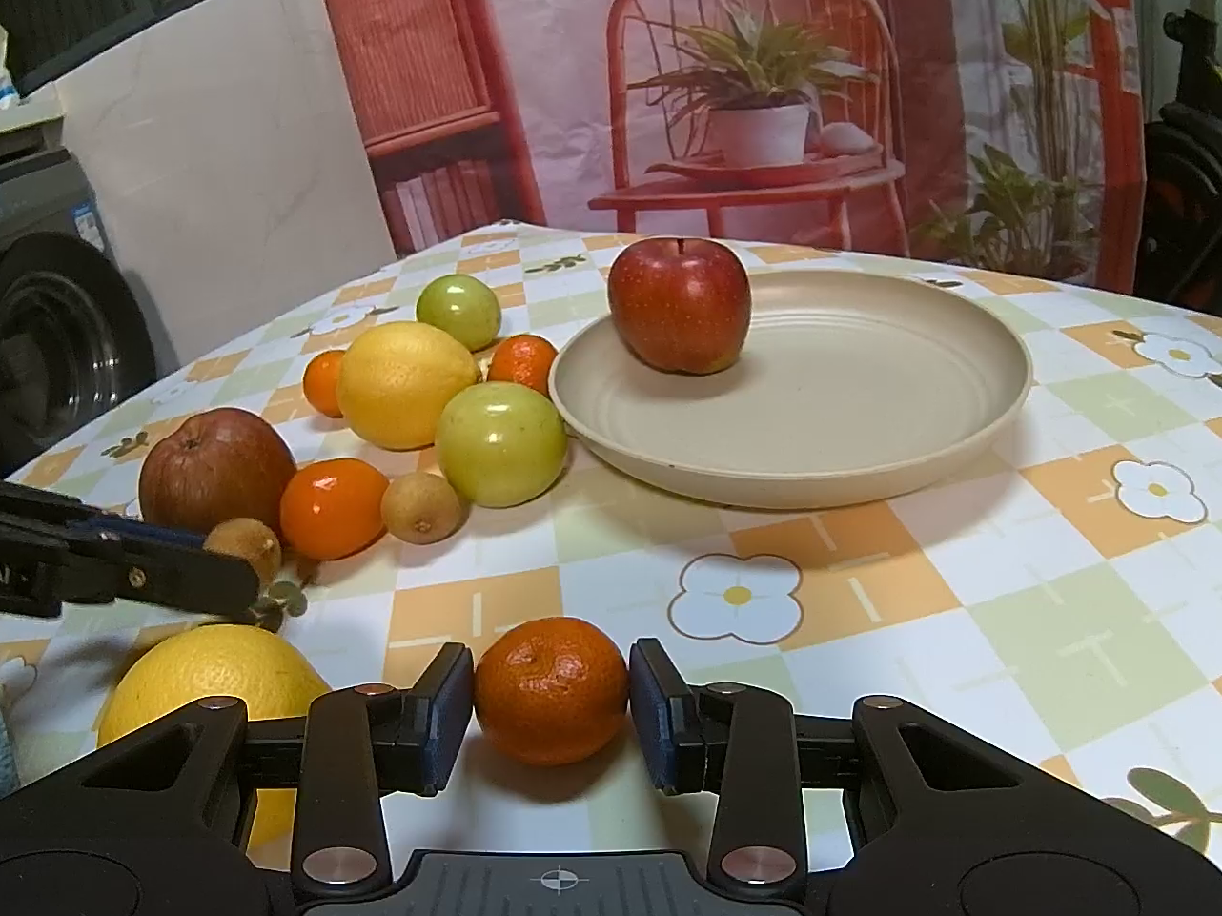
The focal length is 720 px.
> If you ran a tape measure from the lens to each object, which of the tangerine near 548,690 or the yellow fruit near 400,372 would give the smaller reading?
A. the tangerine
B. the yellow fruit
A
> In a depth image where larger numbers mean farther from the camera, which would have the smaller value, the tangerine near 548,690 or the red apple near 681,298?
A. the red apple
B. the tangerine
B
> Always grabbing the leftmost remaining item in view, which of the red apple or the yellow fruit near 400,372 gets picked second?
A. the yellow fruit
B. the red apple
B
